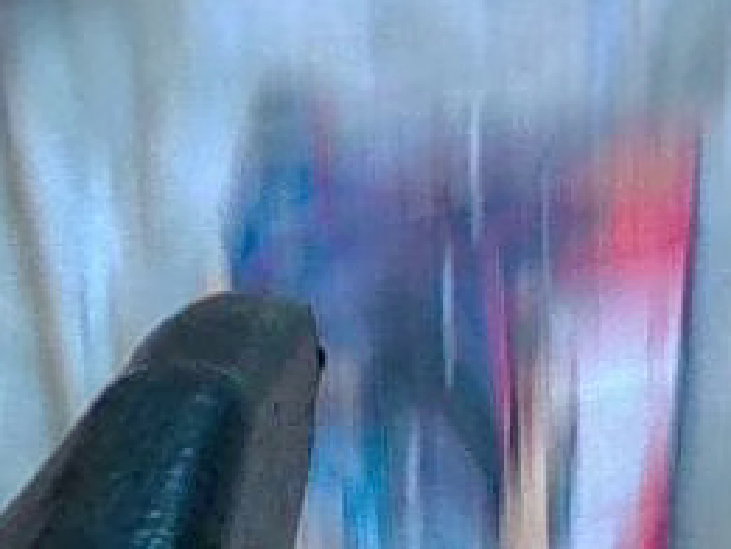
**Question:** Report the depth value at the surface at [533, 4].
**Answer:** 390 mm

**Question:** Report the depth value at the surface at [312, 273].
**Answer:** 354 mm

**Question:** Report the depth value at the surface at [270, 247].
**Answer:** 364 mm

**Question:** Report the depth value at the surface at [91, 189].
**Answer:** 403 mm

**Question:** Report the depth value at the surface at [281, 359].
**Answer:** 86 mm

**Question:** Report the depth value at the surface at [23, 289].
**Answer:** 393 mm

